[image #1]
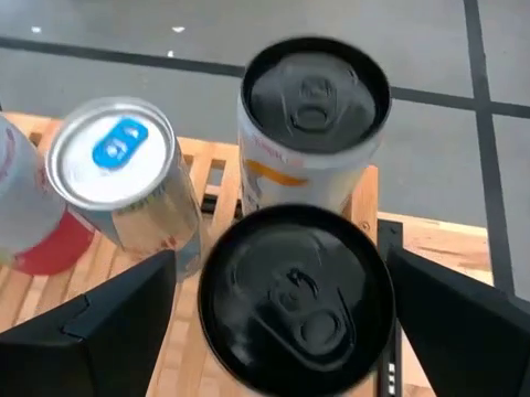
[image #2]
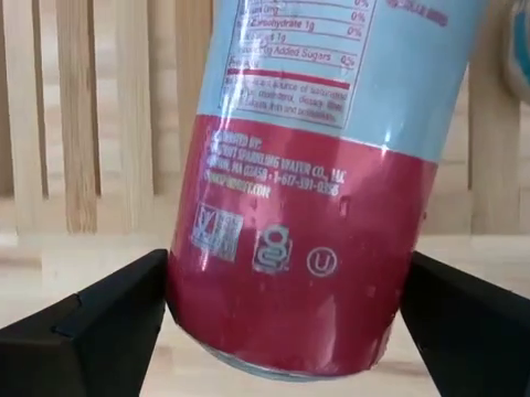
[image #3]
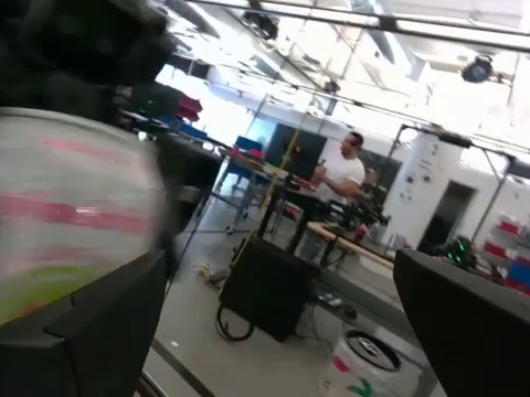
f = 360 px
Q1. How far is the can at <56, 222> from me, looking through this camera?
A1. Close to 0.10 metres.

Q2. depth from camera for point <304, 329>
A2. Roughly 2.80 metres from the viewpoint.

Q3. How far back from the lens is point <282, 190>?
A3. Approximately 3.26 metres.

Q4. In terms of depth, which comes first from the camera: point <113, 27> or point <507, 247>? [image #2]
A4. Point <113, 27> is closest.

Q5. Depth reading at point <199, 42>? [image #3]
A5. Maybe 5.29 metres.

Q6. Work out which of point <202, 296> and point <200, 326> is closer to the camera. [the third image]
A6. Point <200, 326> is in front.

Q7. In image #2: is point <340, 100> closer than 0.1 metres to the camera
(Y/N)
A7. Y

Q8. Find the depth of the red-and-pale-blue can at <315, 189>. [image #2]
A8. The depth is 0.08 metres.

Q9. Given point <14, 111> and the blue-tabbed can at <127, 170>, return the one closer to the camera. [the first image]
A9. The blue-tabbed can at <127, 170> is closer to the camera.

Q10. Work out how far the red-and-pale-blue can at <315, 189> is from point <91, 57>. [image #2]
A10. It's about 0.12 metres.

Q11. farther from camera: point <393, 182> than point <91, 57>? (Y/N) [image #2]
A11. N

